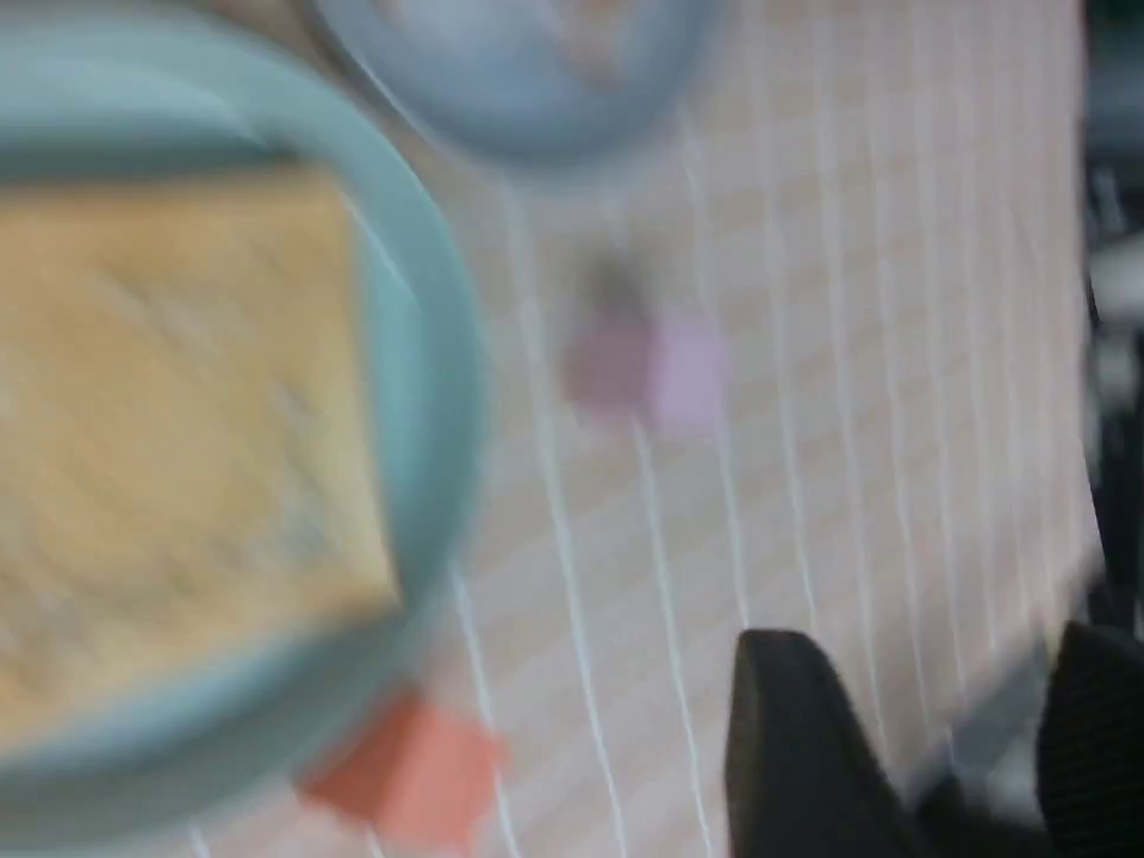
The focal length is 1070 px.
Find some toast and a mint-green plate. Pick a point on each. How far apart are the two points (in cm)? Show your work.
Toast: at (81, 343), depth ≈ 22.0 cm
Mint-green plate: at (50, 91), depth ≈ 22.8 cm
Offset in the image plane ≈ 5.5 cm
Depth offset = 22.8 - 22.0 = 0.8 cm
Distance = √(offset in the image plane² + depth offset²) = √(5.5² + 0.8²) = 5.6 cm
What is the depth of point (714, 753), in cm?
43.7
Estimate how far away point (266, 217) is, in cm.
24.9
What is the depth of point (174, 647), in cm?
23.9
